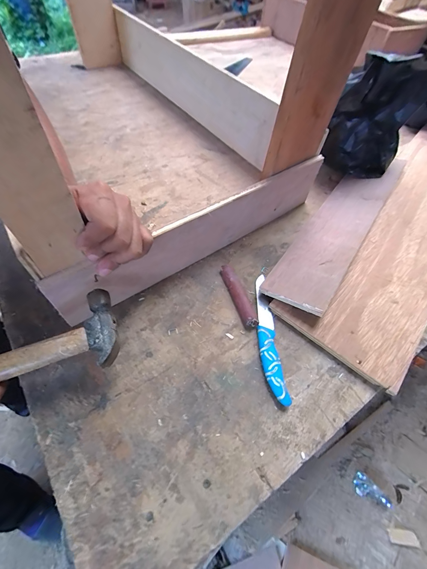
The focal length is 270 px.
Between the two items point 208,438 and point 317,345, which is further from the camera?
point 317,345

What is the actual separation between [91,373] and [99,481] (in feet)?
0.36

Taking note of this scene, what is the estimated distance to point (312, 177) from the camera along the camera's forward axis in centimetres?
46.5

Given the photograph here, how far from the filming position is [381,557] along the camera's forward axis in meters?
0.81

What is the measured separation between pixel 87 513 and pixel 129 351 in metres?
0.16

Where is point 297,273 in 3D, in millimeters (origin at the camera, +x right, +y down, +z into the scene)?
(121, -16, 385)

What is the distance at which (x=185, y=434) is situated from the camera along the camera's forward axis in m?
0.29

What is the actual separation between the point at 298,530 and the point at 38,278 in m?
1.05

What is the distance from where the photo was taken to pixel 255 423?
29.6cm

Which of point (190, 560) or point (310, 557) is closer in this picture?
point (190, 560)

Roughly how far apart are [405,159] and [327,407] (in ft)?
1.83

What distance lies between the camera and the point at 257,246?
1.450 feet

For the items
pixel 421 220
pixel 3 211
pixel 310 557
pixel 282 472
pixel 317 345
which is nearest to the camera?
pixel 3 211

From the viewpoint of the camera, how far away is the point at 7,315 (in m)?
0.35

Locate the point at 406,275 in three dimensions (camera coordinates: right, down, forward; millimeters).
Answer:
(295, -14, 405)

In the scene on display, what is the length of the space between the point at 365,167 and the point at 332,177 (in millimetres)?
61

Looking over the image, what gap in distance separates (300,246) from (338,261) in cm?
6.1

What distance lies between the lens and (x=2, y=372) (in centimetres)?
25.4

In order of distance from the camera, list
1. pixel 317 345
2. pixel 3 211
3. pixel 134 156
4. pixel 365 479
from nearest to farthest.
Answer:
pixel 3 211, pixel 317 345, pixel 134 156, pixel 365 479

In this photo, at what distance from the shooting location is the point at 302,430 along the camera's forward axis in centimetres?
29.3

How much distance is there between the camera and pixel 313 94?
321 millimetres

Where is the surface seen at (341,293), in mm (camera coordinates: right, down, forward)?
(184, 13, 382)

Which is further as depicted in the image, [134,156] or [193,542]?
[134,156]
